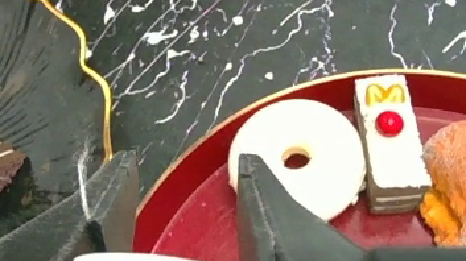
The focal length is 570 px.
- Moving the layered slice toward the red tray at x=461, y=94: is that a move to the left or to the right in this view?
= right
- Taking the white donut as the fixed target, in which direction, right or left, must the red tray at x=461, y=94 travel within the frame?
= left
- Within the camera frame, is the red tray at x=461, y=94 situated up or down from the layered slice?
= up
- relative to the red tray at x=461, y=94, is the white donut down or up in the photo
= down
